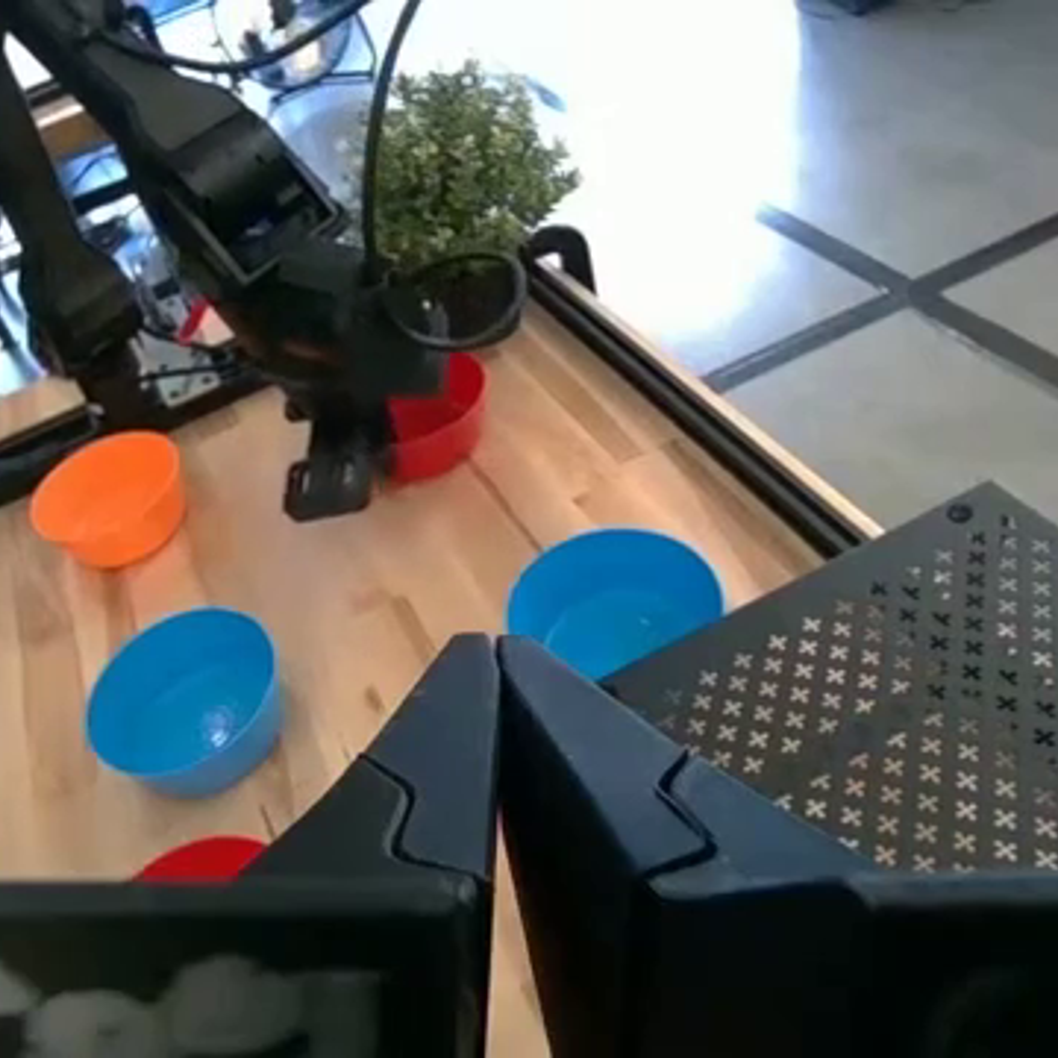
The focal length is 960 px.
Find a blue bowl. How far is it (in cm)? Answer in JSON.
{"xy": [186, 703], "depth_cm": 60.0}
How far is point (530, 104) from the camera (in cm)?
69.7
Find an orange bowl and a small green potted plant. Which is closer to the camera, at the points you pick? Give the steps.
Orange bowl: pixel (110, 498), depth ≈ 75.2 cm
Small green potted plant: pixel (474, 177), depth ≈ 66.7 cm
Depths: 66.7 < 75.2
Closer to the camera: small green potted plant
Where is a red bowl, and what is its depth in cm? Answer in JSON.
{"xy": [436, 421], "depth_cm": 71.8}
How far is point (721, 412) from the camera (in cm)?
65.5
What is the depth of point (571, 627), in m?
0.570
